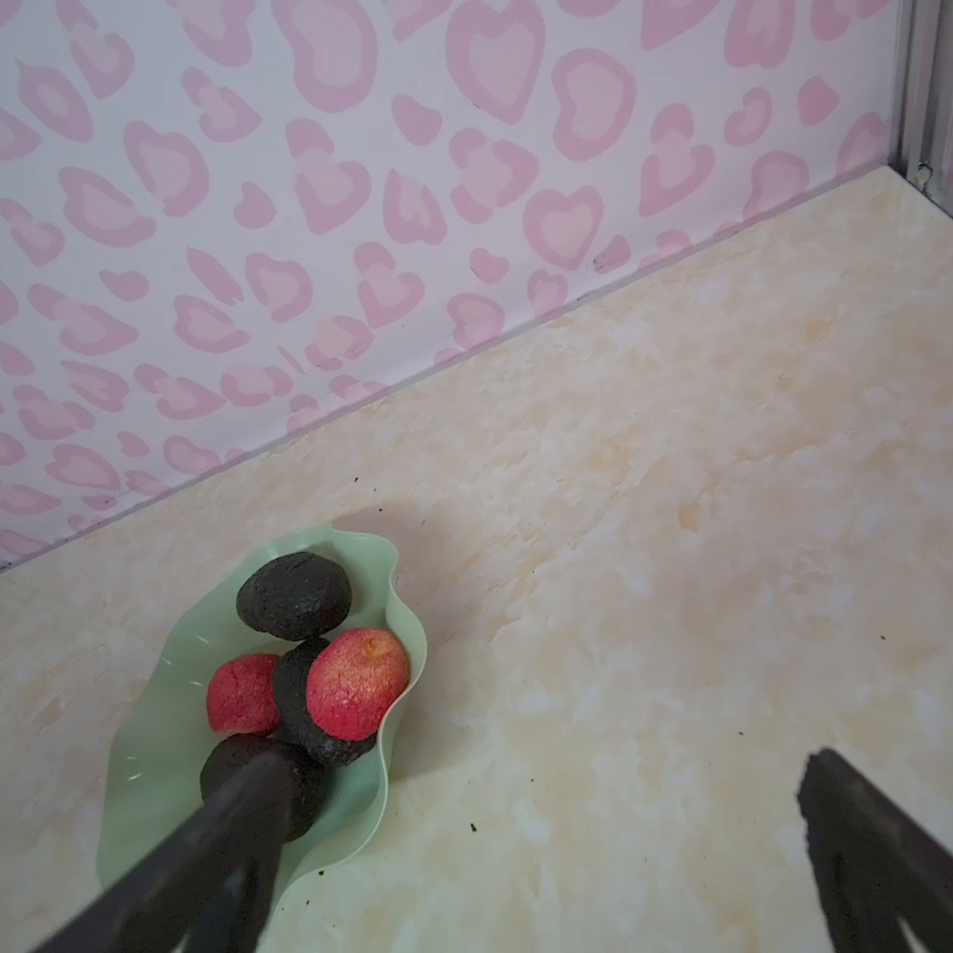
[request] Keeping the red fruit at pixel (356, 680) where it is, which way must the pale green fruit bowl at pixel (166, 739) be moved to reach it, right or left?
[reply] right
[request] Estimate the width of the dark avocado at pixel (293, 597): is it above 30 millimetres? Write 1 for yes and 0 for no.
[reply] 1
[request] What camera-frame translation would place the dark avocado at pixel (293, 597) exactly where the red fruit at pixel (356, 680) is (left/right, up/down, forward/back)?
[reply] 51 millimetres to the right, 35 millimetres down, 35 millimetres back
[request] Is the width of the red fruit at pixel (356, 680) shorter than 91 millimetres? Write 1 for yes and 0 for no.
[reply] 1
